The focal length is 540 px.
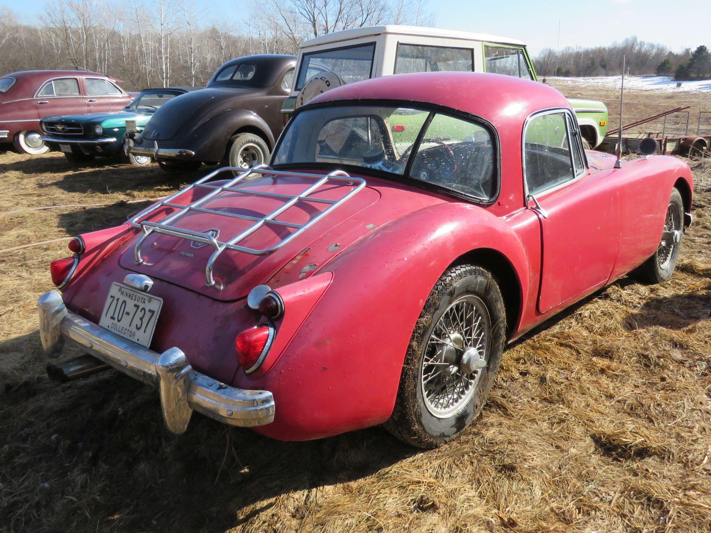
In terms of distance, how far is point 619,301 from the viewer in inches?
156

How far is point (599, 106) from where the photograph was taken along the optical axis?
27.0 feet

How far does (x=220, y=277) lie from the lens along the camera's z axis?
2215 mm

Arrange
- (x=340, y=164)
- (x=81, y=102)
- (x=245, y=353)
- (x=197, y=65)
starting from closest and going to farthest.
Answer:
(x=245, y=353) → (x=340, y=164) → (x=81, y=102) → (x=197, y=65)

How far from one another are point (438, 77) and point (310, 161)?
34.7 inches

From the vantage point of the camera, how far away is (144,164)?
35.5 feet

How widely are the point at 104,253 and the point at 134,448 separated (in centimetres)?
95

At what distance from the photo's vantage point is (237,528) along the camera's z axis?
2.08 metres

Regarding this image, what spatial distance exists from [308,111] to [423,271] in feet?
5.36

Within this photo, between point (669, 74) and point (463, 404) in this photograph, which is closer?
point (463, 404)

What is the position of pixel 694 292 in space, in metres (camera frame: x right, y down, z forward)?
(2.56, 0.20, 4.06)

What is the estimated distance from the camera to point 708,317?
3630mm

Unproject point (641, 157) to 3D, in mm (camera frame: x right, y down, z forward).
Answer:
(2401, -920, 4467)

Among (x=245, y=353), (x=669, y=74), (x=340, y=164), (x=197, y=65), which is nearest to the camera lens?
(x=245, y=353)

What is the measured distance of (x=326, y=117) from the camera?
10.5ft

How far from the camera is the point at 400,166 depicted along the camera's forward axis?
2777 millimetres

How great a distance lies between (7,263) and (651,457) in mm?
5425

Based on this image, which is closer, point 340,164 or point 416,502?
point 416,502

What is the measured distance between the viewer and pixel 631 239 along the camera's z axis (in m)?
3.60

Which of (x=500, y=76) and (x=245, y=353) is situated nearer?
(x=245, y=353)

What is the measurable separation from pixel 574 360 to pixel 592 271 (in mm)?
552

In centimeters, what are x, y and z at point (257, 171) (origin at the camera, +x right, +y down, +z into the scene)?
(-55, -54, 305)

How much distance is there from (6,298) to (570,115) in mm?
4390
